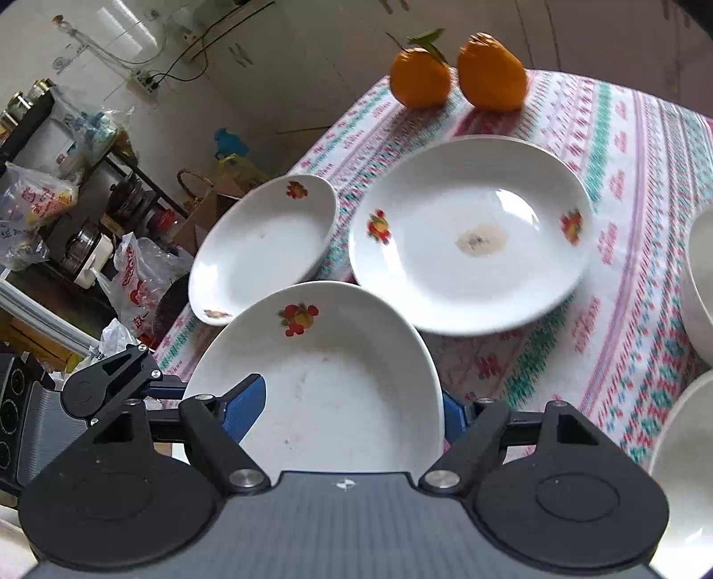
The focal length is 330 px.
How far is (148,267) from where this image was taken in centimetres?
108.8

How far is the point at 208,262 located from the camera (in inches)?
13.59

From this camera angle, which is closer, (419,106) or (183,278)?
(419,106)

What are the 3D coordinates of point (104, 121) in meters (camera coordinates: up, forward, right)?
(0.672, 0.830, -0.878)

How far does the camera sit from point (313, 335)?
186 millimetres

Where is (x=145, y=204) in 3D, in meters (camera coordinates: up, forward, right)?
(0.466, 1.277, -0.915)

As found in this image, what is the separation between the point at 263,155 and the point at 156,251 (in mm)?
929

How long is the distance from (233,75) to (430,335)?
5.749ft

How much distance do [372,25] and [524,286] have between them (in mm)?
1098

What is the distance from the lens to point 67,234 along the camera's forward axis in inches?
45.06

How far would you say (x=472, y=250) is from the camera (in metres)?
0.234

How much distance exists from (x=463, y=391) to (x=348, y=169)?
27.5cm

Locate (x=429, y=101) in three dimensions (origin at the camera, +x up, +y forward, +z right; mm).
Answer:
(247, 336, 102)

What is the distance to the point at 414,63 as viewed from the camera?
0.989ft

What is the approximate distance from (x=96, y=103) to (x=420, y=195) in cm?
176.6

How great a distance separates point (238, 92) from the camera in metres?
1.461

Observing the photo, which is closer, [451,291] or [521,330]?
[521,330]

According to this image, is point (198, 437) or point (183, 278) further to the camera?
point (183, 278)

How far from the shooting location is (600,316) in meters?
0.167

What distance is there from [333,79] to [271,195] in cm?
111.8

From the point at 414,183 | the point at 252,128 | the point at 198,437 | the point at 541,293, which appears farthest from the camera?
the point at 252,128

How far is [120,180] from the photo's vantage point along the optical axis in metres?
1.223

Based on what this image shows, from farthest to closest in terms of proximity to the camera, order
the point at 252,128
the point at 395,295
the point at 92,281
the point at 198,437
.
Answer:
the point at 252,128 → the point at 92,281 → the point at 395,295 → the point at 198,437
